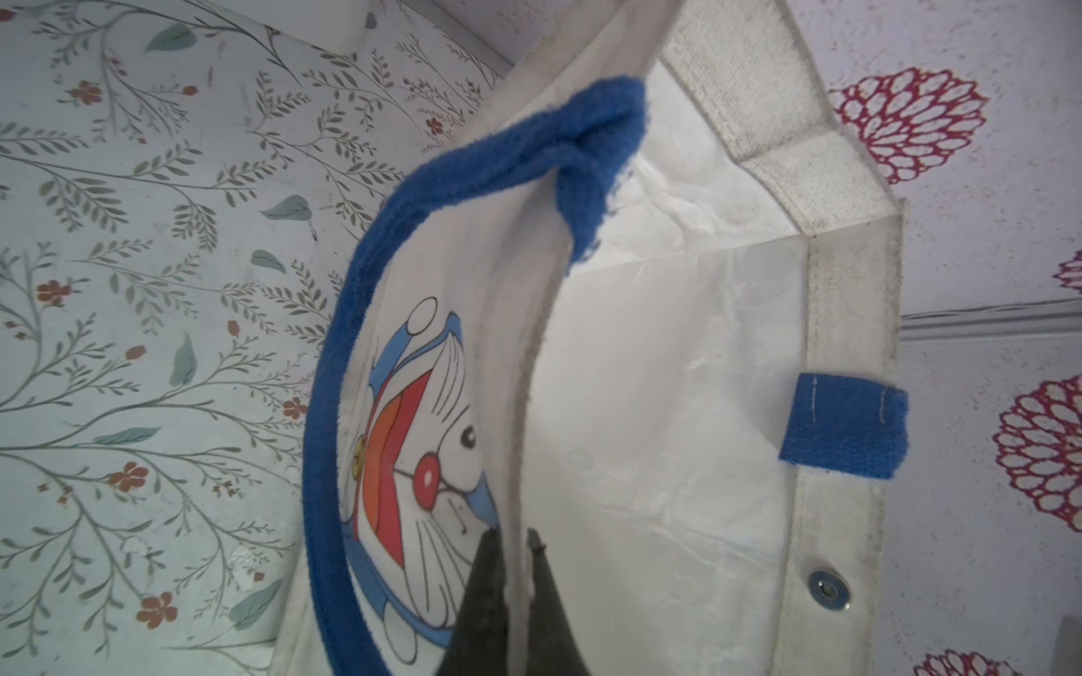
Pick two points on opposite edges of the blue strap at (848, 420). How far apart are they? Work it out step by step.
Physical span ≈ 3.9 cm
Edges: (840, 471), (856, 378)
Span in the image = √((856 - 840)² + (471 - 378)²) = 94 px
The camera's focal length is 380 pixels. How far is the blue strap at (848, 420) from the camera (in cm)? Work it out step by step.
Distance = focal length × physical span / span in the image = 380 × 3.9 / 94 = 15.8 cm
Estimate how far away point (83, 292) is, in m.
0.217
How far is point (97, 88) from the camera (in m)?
0.228
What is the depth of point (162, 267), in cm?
23.5
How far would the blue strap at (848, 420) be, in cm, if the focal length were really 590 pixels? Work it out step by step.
Distance = focal length × physical span / span in the image = 590 × 3.9 / 94 = 24.5 cm
